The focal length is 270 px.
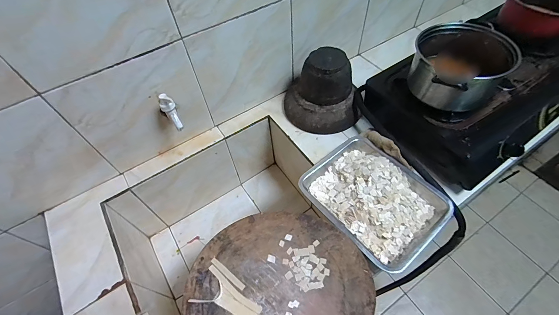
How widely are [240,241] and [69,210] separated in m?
0.472

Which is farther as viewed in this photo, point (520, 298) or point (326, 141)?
point (520, 298)

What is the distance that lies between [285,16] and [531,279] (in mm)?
1510

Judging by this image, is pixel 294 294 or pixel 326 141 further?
pixel 326 141

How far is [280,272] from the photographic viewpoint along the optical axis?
554 mm

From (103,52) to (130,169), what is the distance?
350 mm

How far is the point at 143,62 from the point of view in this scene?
0.600m

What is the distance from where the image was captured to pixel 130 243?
0.747 metres

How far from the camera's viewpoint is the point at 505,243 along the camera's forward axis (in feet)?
4.297

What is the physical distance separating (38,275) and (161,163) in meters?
0.503

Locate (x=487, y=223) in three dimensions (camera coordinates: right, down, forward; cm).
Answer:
(103.1, 32.8, 135.8)

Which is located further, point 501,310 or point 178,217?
point 501,310

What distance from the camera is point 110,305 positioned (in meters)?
0.586

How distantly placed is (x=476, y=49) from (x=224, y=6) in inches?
23.82

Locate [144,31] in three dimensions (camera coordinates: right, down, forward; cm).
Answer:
(-27.5, -25.6, 55.8)

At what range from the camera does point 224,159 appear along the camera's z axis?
35.24 inches

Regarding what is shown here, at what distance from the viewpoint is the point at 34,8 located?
1.468 ft

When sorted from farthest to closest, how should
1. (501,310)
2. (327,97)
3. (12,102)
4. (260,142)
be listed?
(501,310) → (260,142) → (327,97) → (12,102)

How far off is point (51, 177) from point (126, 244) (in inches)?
9.41

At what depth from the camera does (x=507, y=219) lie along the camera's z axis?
136.4 cm

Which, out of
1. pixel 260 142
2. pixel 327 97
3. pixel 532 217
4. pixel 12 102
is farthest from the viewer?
pixel 532 217

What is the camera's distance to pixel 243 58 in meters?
0.749

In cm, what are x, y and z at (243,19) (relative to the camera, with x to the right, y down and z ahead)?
(-8.8, -33.3, 66.4)
